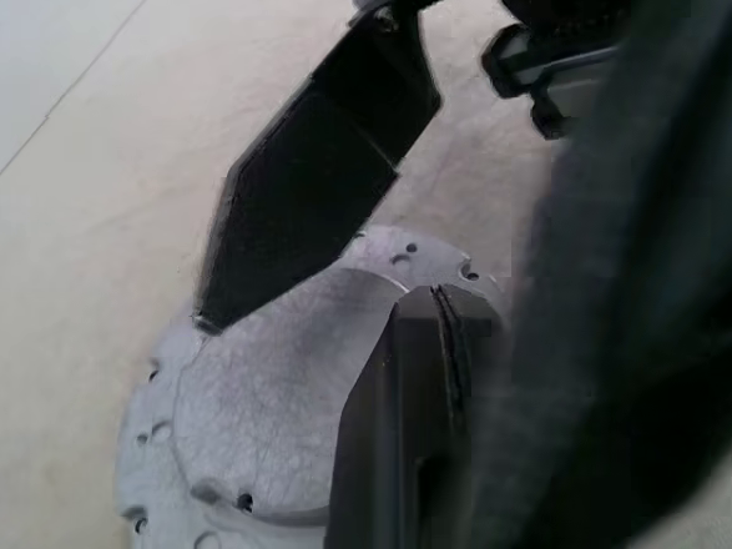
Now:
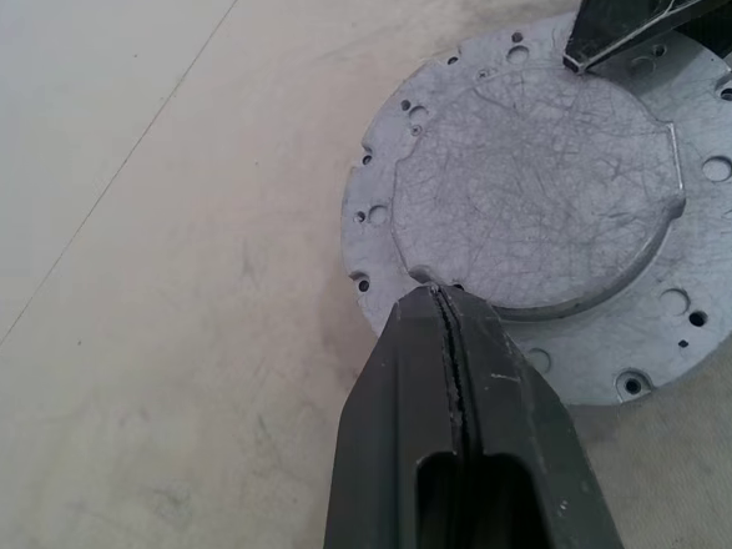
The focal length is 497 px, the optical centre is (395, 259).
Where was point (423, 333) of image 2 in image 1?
on the gripper
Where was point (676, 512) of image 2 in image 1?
out of view
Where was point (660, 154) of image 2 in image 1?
hidden
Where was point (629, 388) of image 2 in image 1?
on the gripper
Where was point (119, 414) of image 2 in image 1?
out of view
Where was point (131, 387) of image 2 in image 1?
out of view
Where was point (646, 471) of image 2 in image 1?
out of view
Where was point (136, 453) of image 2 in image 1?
out of view
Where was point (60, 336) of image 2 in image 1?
out of view
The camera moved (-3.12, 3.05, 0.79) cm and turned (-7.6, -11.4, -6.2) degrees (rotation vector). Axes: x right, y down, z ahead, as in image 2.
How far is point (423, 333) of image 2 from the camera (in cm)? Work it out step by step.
In image 1: it moves with the camera, so can't triangulate
Depth ≈ 7.5 cm
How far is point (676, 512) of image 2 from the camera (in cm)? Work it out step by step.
In image 1: out of view, so can't triangulate
Depth ≈ 11.4 cm
